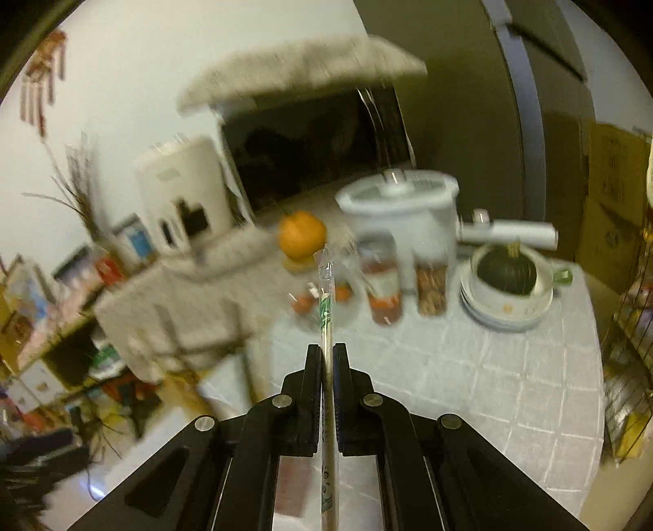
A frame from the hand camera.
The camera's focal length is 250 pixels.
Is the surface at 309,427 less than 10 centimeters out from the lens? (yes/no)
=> yes
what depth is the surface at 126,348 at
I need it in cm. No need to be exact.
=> The camera is 56 centimeters from the surface at 126,348.
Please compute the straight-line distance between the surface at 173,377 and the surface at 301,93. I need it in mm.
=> Roughly 817 millimeters.
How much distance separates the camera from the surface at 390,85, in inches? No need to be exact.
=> Maybe 19 inches.
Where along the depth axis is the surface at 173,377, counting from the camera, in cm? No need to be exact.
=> 60 centimeters.
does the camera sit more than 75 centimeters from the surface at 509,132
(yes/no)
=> no
